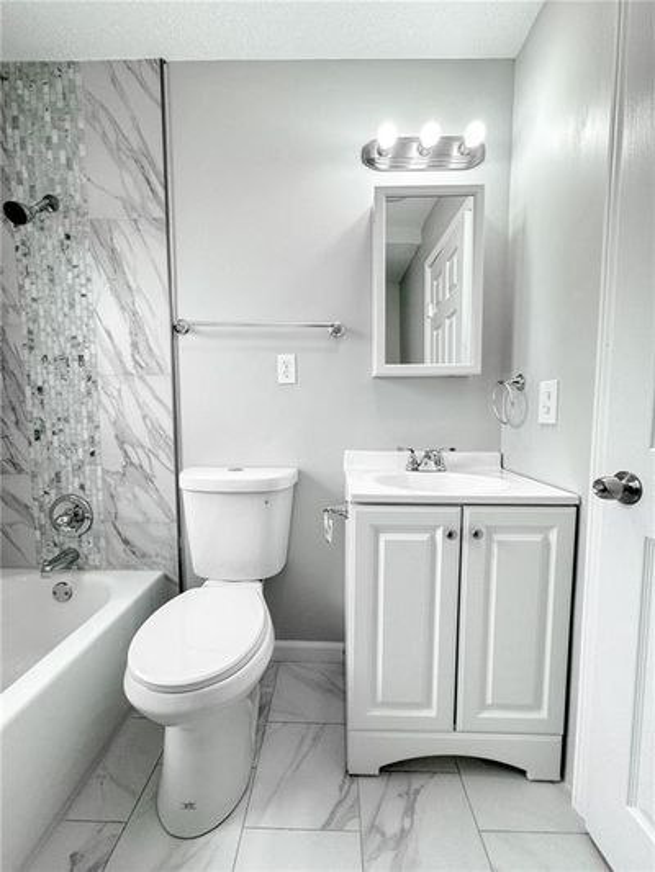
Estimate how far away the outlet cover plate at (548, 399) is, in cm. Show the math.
Edge pixels: (548, 379), (547, 425)
True span ≈ 13.7 cm
Apparent span = sqrt((548 - 547)^2 + (425 - 379)^2) = 46 px
Focal length ≈ 400 px
Depth = focal length * true span / apparent span = 400 * 13.7 / 46 = 119.1 cm
